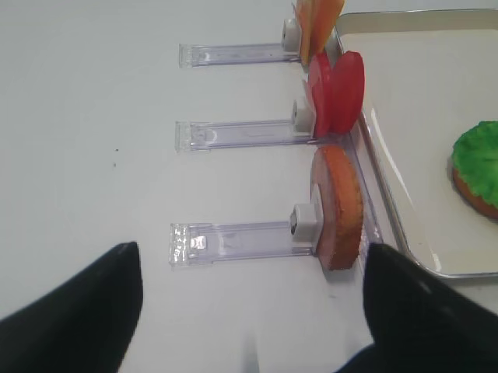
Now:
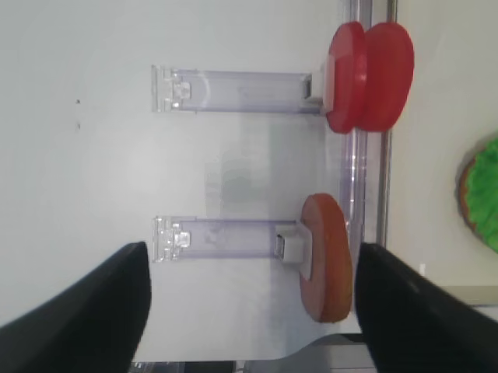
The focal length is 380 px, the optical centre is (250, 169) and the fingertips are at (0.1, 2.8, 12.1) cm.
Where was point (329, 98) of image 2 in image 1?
[311, 105]
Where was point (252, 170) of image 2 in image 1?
[257, 186]
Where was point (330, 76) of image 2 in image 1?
[309, 95]
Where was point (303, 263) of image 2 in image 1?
[316, 223]
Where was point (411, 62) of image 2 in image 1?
[362, 71]
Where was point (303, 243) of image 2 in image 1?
[314, 205]
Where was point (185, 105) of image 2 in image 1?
[201, 144]
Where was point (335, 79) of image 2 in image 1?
[313, 94]
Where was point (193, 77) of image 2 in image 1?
[206, 129]
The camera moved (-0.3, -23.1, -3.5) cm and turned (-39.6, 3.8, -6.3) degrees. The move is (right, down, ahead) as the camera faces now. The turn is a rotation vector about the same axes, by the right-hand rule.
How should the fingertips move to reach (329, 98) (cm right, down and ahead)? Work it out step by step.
Match in image 1: (311, 105)
Lens distortion: small
With the camera's turn undone = (311, 105) rotated by (39.6, -3.8, 6.3) degrees = (337, -254)
Disparity in y = -254 - 98 = -352 px
Pixels from centre = -254 - 169 = -423 px
Depth = (focal length * move down - pixels from centre * move ahead) / disparity = (380 * (-23.1) - (-423) * (-3.5)) / (-352) = (-8778 - 1480.5) / (-352) = -10258.5 / (-352) = 29.1 cm
Right of the camera = (x - centre x) * depth / focal length = (329 - 250) * 29.1 / 380 = 6.0 cm
Down from the camera = (y - centre y) * depth / focal length = (98 - 169) * 29.1 / 380 = -5.4 cm
From the fingertips = (right, down, depth) - fingertips = (6.0, -5.4, 29.1) - (0.1, 2.8, 12.1) = (5.9, -8.2, 17.0) cm
Would closing now pinch that exact spot? no
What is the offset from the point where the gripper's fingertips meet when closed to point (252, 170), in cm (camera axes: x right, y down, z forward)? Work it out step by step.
Match in image 1: (257, 186)
Lens distortion: small
With the camera's turn undone = (257, 186) rotated by (39.6, -3.8, 6.3) degrees = (244, -118)
Disparity in y = -118 - 170 = -288 px
Pixels from centre = -118 - 169 = -287 px
Depth = (focal length * move down - pixels from centre * move ahead) / disparity = (380 * (-23.1) - (-287) * (-3.5)) / (-288) = (-8778 - 1004.5) / (-288) = -9782.5 / (-288) = 34.0 cm
Right of the camera = (x - centre x) * depth / focal length = (252 - 250) * 34.0 / 380 = 0.2 cm
Down from the camera = (y - centre y) * depth / focal length = (170 - 169) * 34.0 / 380 = 0.1 cm
From the fingertips = (right, down, depth) - fingertips = (0.2, 0.1, 34.0) - (0.1, 2.8, 12.1) = (0.1, -2.7, 21.9) cm
Would closing now pinch that exact spot? no
